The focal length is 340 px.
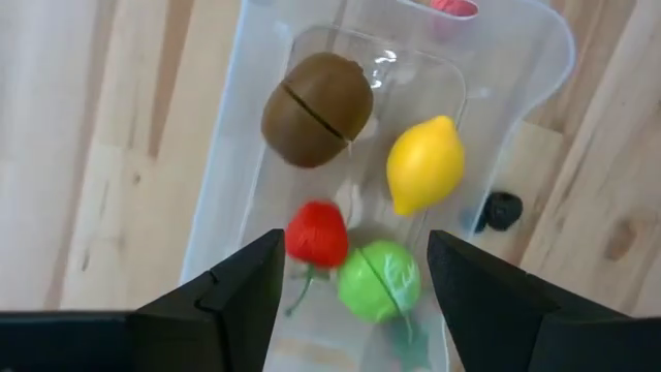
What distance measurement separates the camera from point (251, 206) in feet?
0.747

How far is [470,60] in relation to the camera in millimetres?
214

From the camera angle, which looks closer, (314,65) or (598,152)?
(314,65)

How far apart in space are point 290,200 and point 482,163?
0.133 m

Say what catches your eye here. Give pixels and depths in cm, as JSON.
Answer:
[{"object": "green ball", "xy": [379, 279], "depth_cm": 19.3}, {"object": "lemon", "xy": [423, 163], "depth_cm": 18.3}, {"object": "brown kiwi", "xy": [314, 109], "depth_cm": 16.9}, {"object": "small red fruit", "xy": [316, 233], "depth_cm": 19.5}]

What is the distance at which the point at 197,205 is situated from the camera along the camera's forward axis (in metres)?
0.227

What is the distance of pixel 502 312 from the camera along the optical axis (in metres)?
0.070

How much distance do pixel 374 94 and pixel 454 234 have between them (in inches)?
4.39

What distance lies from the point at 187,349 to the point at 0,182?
0.269 m

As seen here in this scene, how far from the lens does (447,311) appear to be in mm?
94

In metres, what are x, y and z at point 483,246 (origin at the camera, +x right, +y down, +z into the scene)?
(0.107, 0.040, 0.238)

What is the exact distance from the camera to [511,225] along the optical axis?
23.6 cm

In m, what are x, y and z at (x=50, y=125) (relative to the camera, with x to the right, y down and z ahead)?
(-0.184, -0.042, 0.215)

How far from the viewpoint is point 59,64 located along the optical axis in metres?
0.208

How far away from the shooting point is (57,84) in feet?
0.690

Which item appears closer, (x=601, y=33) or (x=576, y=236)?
(x=601, y=33)

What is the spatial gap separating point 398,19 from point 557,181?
0.508 feet

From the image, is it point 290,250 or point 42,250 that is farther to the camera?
point 42,250
